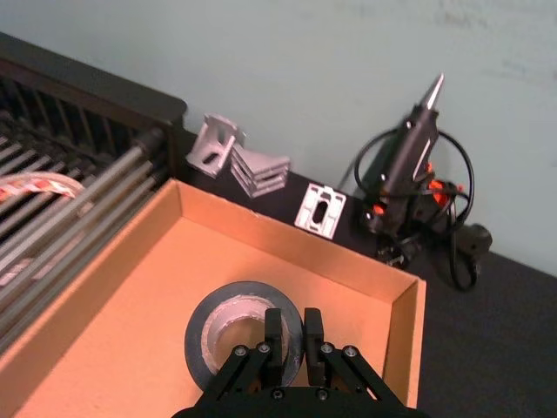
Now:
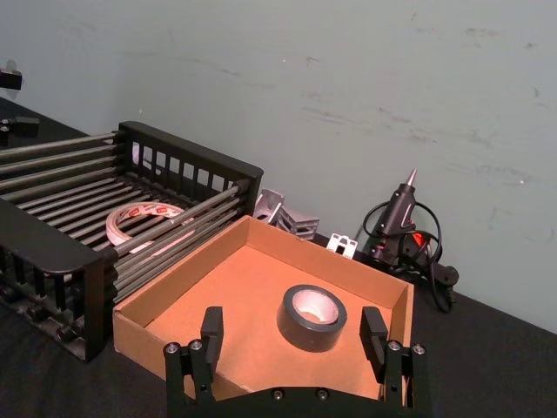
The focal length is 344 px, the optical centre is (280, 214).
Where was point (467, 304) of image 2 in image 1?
[498, 269]
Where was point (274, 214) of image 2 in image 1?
[226, 156]
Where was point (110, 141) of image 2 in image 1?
out of view
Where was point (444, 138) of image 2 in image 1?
[502, 15]
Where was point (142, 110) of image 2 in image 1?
out of view
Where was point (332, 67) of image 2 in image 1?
out of view
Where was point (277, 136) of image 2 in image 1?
[213, 26]
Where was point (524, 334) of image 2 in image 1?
out of view
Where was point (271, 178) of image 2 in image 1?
[219, 96]
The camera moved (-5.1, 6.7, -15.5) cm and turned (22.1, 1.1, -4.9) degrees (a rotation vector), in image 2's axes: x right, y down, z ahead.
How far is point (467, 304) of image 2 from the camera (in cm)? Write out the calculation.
In image 1: (498, 269)
Lens distortion: small
Corrected for the turn = (498, 269) rotated by (-22.1, -1.1, 4.9) degrees = (511, 443)
Shift in y = 443 - 304 = 139 px
Pixels from centre = 443 - 214 = 229 px
Depth = (focal length * move down - pixels from centre * move ahead) / shift = (344 * 6.7 - 229 * (-15.5)) / 139 = (2304.8 - (-3549.5)) / 139 = 5854.3 / 139 = 42.1 cm
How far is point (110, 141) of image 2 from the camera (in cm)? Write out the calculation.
In image 1: out of view, so can't triangulate
Depth ~ 44.5 cm
